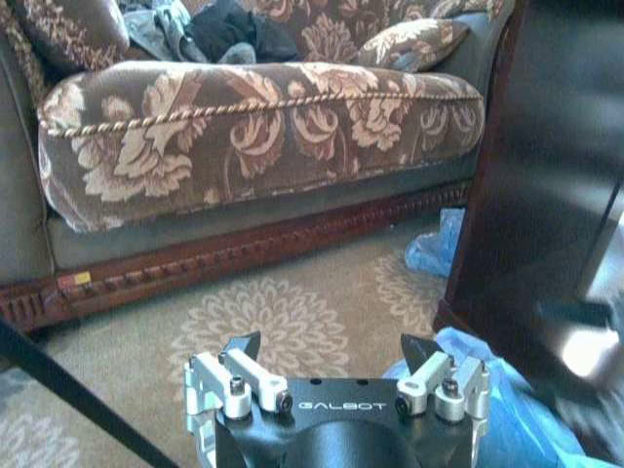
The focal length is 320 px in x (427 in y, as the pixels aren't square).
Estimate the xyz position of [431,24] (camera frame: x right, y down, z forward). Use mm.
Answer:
(436, -602, 1197)

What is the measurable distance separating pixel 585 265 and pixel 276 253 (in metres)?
1.046

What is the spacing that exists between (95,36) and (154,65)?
11.0cm

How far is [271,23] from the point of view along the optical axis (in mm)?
1193

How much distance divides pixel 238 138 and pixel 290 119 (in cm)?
13.2

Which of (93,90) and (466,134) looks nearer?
(93,90)

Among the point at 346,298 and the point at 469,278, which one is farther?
the point at 346,298

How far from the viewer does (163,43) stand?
3.235 ft

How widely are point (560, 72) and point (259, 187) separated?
0.725 metres

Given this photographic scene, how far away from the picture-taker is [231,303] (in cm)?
90.2

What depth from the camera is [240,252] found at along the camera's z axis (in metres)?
0.865

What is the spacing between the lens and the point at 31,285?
2.115 ft

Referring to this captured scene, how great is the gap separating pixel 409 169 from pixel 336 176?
30.5 cm

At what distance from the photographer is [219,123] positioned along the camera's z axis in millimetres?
679

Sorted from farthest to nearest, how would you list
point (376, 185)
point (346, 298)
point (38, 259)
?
point (376, 185) > point (346, 298) > point (38, 259)

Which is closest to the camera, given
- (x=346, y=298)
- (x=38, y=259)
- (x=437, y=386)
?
(x=437, y=386)

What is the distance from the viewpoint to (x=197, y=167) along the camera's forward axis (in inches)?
26.41

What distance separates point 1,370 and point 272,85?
751mm

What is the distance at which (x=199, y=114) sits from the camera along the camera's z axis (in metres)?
0.658

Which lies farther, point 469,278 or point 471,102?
point 471,102

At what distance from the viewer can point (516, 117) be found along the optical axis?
0.723 metres

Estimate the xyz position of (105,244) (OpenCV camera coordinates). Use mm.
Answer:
(-463, 12, 693)

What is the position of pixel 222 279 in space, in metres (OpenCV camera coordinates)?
(-0.285, 0.097, 0.968)
